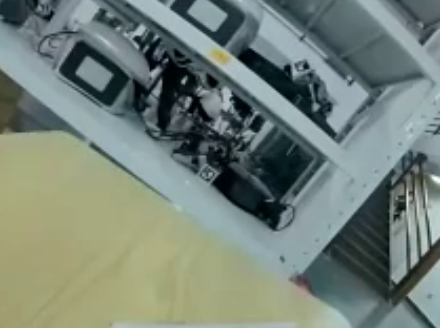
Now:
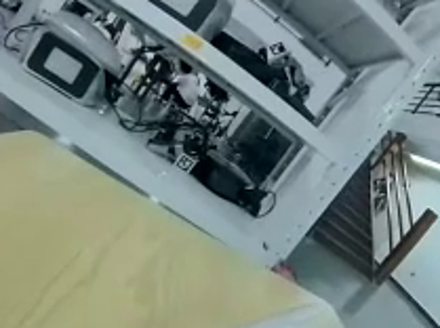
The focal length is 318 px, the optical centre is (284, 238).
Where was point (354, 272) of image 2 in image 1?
[371, 291]
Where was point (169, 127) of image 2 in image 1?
[193, 138]
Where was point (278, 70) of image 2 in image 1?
[302, 87]
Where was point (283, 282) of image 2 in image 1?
[298, 291]
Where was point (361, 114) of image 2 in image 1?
[381, 132]
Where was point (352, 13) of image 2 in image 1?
[376, 33]
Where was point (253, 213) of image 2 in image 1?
[272, 226]
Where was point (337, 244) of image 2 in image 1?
[355, 262]
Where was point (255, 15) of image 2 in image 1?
[281, 33]
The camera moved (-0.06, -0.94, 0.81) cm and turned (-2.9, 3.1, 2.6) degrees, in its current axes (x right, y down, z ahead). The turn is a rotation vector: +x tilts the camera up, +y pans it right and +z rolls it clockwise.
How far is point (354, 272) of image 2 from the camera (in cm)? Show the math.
Same point in image 1: (371, 291)
Lens distortion: small
With the camera's turn undone = (371, 291) rotated by (2.9, -3.1, -2.6) degrees = (354, 270)
Disparity in y = 270 − 272 = -2 px, too small to triangulate
Depth ≈ 426.7 cm
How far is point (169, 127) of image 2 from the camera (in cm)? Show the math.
Same point in image 1: (193, 138)
Lens distortion: too large to triangulate
Depth ≈ 118.9 cm
